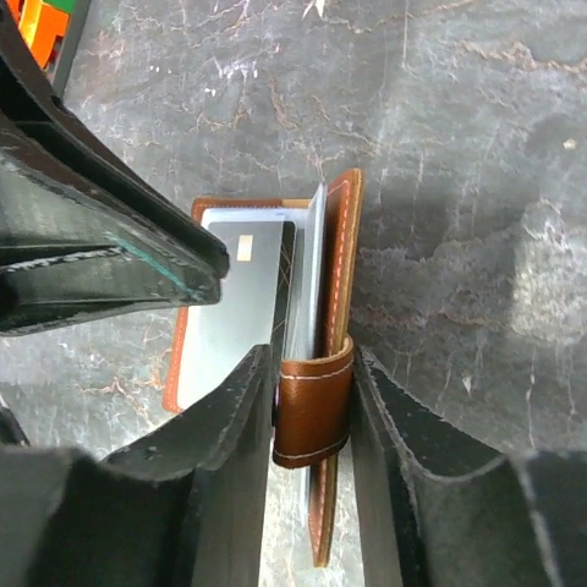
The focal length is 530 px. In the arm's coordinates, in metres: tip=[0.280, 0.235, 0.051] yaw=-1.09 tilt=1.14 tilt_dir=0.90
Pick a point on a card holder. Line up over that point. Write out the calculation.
Card holder: at (312, 427)
Spot straight below the gripper: (395, 352)
Offset right in the picture ≈ 0.018 m, after correcting for the viewing angle (in raw pixels, the point is left of the landing spot)
Offset up in the picture ≈ -0.016 m
Picture right, in the arm's axes = (cos(yaw), sin(yaw)) = (cos(-1.09), sin(-1.09)) = (0.462, -0.887)
Picture up, in the arm's axes = (-sin(yaw), cos(yaw)) = (0.887, 0.462)
Move = offset right * picture right + offset up * picture up = 0.018 * (0.462, -0.887) + (-0.016) * (0.887, 0.462) = (-0.006, -0.023) m
Target = tip + move = (0.280, 0.235) + (-0.006, -0.023) = (0.274, 0.212) m
Distance to move = sqrt((-0.006)^2 + (-0.023)^2) = 0.024 m
Lined up already (within 0.02 m)? 0.024 >= 0.02, so no
